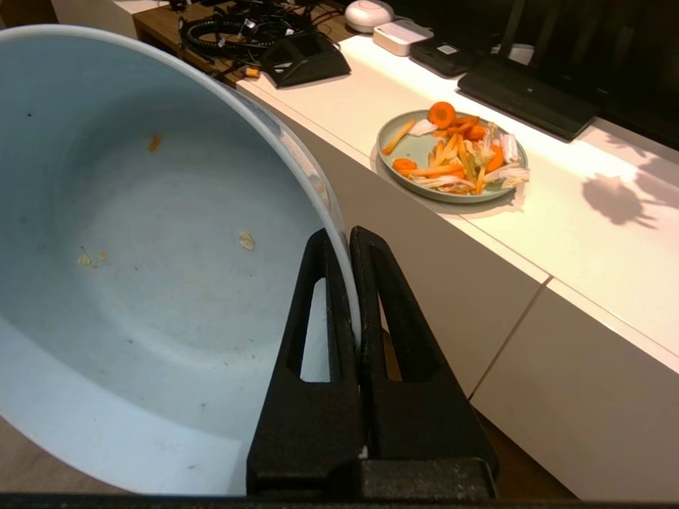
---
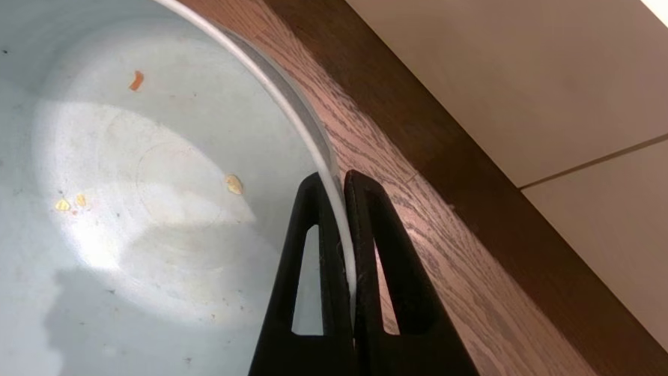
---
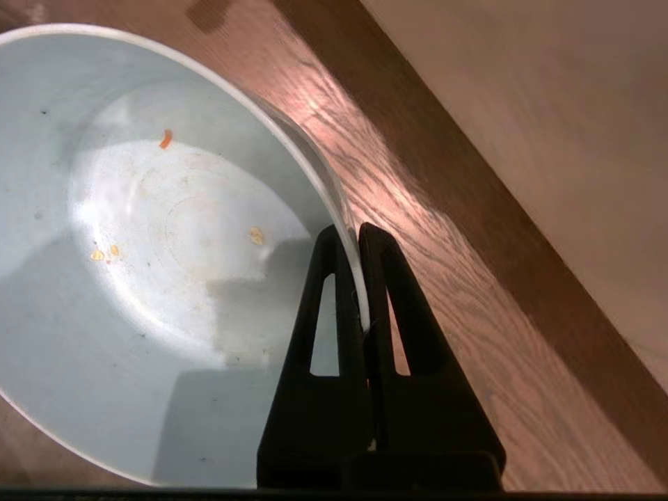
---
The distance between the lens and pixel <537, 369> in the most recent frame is 617 mm.
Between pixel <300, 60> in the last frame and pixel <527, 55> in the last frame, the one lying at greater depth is pixel <300, 60> in the last frame.
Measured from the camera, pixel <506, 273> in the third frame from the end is 535 mm away.
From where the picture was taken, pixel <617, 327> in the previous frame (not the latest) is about 696 mm away.
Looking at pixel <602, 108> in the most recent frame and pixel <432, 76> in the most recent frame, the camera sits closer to pixel <602, 108> in the most recent frame.
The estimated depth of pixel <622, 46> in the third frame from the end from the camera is 670 mm.
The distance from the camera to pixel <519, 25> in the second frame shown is 397 mm.
